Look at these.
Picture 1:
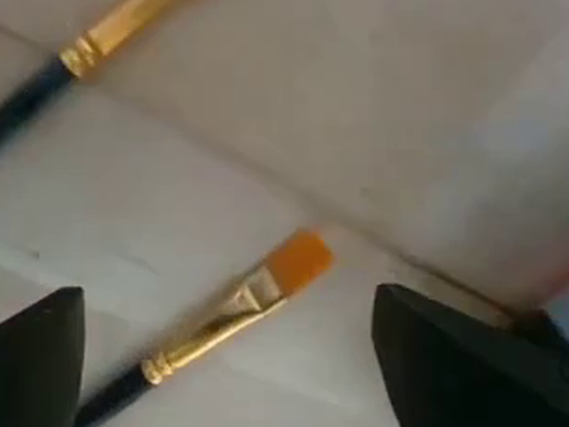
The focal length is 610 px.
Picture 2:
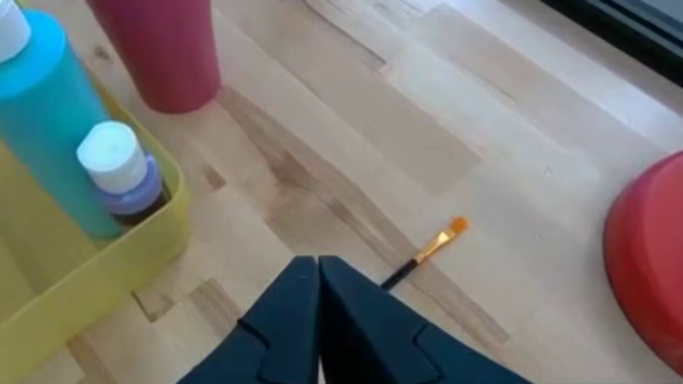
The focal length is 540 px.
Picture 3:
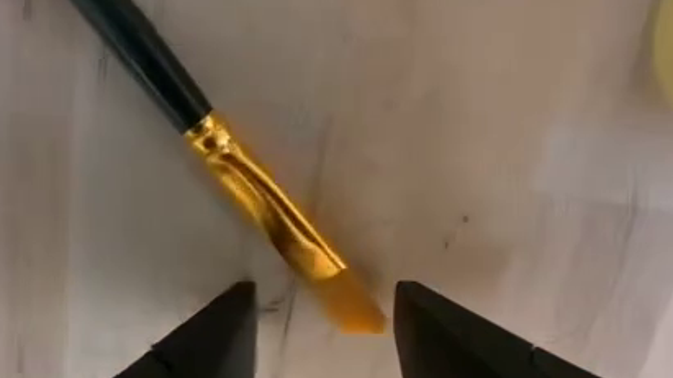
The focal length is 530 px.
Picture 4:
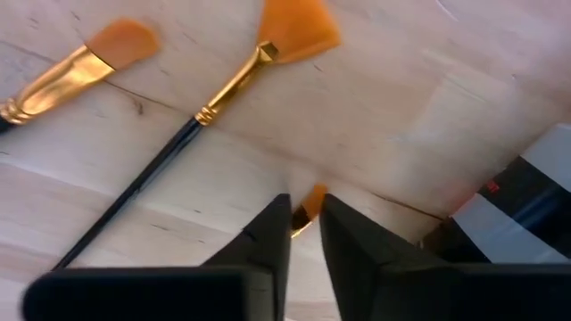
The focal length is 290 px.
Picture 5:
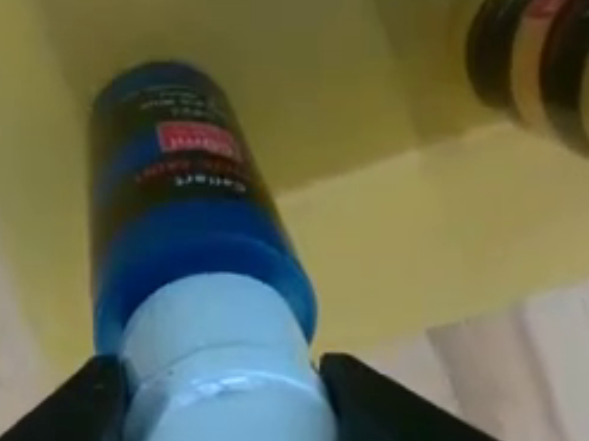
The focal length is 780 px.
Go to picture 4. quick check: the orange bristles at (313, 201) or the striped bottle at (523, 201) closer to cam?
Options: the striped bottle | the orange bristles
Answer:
the striped bottle
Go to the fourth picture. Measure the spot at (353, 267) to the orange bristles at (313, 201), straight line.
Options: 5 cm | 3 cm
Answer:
3 cm
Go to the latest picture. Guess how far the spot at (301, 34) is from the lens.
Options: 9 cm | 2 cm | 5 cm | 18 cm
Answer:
18 cm
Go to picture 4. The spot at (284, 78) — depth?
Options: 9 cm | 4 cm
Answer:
9 cm
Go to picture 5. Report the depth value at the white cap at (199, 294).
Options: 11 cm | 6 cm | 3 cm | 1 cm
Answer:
11 cm
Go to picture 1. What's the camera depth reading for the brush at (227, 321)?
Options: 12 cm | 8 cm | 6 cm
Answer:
12 cm
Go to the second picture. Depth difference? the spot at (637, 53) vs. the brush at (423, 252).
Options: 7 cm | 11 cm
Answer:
7 cm
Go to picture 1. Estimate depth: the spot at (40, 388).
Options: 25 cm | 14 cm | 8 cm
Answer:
8 cm
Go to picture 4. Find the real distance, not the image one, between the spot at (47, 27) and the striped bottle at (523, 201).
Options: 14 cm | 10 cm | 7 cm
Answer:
14 cm
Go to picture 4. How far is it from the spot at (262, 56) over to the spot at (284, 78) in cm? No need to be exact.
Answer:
1 cm
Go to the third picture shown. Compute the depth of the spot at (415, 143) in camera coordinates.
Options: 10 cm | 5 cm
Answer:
10 cm
